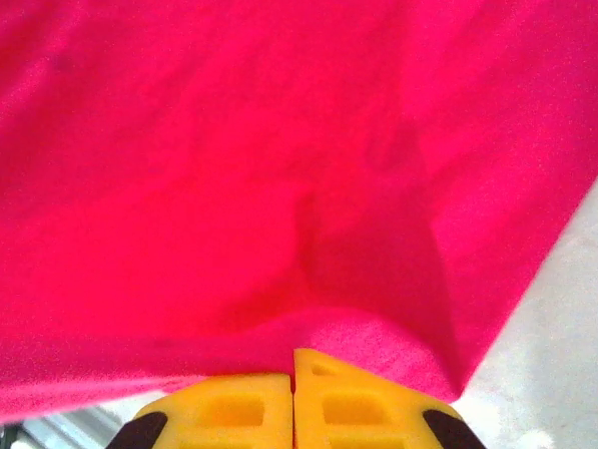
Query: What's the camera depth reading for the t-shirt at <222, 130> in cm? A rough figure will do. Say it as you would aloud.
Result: Twenty-three centimetres
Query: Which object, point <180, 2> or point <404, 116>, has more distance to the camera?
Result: Point <180, 2>
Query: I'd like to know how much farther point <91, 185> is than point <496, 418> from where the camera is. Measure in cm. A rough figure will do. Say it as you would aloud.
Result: Five centimetres
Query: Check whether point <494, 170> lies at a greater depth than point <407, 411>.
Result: Yes
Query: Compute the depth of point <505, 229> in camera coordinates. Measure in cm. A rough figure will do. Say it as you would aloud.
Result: Nineteen centimetres
